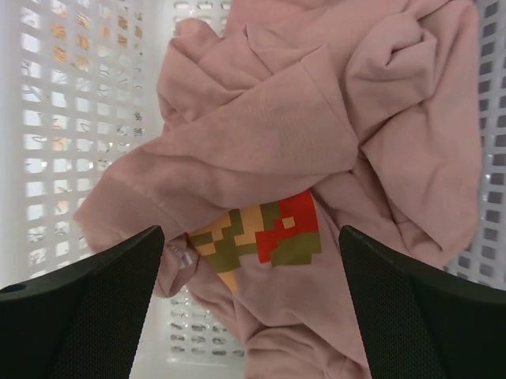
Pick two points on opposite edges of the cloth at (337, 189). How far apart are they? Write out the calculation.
True size ≈ 21.1 cm
Edges: (93, 189), (477, 189)
Size in the image = 477 - 93 = 384 px
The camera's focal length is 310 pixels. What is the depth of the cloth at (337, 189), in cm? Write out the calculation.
Depth = focal length · true size / size in the image = 310 · 21.1 / 384 = 17.0 cm
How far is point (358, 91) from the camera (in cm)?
15.7
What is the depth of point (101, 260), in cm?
9.9
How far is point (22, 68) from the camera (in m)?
0.13
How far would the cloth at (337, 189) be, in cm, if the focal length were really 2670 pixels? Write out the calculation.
Depth = focal length · true size / size in the image = 2670 · 21.1 / 384 = 146.7 cm
